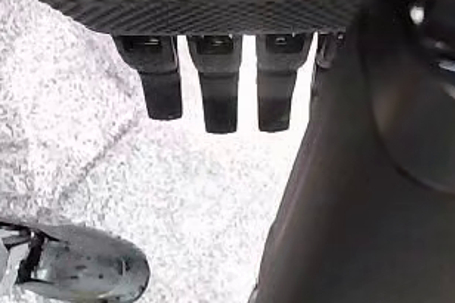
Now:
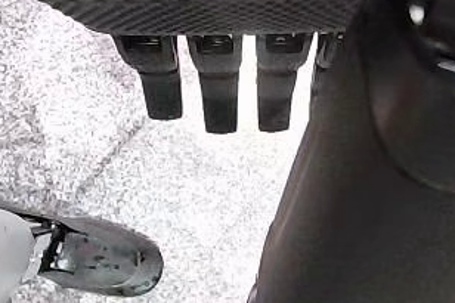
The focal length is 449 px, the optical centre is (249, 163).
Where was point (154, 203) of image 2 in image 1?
[141, 209]
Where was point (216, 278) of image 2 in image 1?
[205, 286]
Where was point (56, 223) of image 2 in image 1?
[36, 232]
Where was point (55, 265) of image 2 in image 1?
[34, 275]
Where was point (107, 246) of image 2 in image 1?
[90, 254]
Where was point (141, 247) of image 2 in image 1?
[126, 255]
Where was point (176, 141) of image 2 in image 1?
[164, 144]
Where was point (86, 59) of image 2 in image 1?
[70, 61]
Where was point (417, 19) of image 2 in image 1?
on the gripper
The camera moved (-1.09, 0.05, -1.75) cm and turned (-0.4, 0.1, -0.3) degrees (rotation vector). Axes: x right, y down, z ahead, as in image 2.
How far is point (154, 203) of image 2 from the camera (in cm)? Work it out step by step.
Match in image 1: (141, 209)
Lens distortion: small
With the camera's turn undone = (141, 209) rotated by (0.4, -0.1, 0.3) degrees = (140, 205)
Shift in x = 140 - 154 = -14 px
Pixels from centre = 140 - 249 = -109 px
Depth = (focal length * move right - pixels from centre * move ahead) / shift = (449 * (-1.09) - (-109) * (-1.75)) / (-14) = (-489.41 - 190.75) / (-14) = -680.16 / (-14) = 48.6 cm
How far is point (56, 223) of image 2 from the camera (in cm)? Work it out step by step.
Match in image 1: (36, 232)
Lens distortion: small
With the camera's turn undone = (36, 232) rotated by (0.4, -0.1, 0.3) degrees = (35, 228)
Shift in x = 35 - 56 = -21 px
Pixels from centre = 35 - 249 = -214 px
Depth = (focal length * move right - pixels from centre * move ahead) / shift = (449 * (-1.09) - (-214) * (-1.75)) / (-21) = (-489.41 - 374.5) / (-21) = -863.91 / (-21) = 41.1 cm
